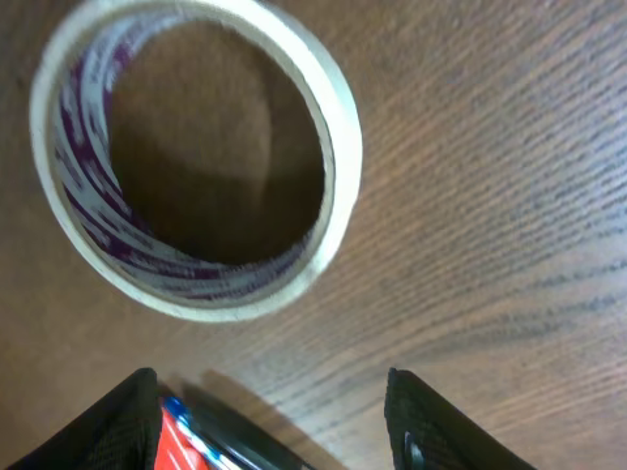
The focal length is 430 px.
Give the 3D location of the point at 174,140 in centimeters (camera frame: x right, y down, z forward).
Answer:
(-4.5, -3.0, 13.3)

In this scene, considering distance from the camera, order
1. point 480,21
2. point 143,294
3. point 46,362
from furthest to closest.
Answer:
1. point 46,362
2. point 143,294
3. point 480,21

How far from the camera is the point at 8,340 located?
0.188m

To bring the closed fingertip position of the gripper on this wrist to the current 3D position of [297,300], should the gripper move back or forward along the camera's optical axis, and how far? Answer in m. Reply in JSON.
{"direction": "forward", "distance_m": 0.054}

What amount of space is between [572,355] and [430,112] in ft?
0.288

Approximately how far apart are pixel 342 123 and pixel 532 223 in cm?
6.4

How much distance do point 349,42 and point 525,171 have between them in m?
0.059

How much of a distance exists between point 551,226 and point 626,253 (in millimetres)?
20

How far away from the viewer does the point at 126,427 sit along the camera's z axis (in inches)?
2.78

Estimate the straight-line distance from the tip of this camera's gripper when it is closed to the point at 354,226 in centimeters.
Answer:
5.9

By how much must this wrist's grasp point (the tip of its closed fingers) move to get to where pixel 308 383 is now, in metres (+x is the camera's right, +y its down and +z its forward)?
(0.007, 0.022, 0.068)

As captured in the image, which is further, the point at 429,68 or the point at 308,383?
the point at 308,383

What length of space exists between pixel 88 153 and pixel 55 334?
0.325 feet

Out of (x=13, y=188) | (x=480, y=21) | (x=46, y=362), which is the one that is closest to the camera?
(x=480, y=21)

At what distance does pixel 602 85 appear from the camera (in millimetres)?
109

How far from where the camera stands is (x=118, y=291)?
0.537 feet

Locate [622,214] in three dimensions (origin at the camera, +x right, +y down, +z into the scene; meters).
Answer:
(0.081, -0.005, 0.119)

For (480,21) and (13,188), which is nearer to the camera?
(480,21)

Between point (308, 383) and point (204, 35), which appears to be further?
point (308, 383)

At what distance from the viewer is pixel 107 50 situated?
11.5 cm

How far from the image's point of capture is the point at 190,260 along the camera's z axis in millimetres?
146

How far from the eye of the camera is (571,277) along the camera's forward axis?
0.421 ft

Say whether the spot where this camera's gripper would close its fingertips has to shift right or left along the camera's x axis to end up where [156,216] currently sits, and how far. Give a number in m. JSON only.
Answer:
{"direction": "left", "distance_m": 0.047}

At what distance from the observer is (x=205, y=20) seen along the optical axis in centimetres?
11.8

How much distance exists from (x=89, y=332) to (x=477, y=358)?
0.505ft

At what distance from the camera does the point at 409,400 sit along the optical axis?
82mm

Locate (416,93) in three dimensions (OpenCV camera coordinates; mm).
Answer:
(27, -38, 116)
